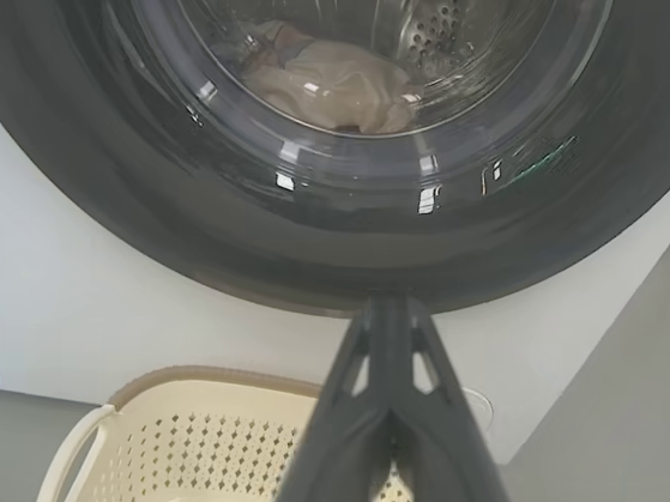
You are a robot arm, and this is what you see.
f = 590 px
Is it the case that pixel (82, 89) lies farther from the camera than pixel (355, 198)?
No.
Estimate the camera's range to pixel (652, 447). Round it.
72 centimeters.
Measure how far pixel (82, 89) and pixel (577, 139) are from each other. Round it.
31 centimeters.
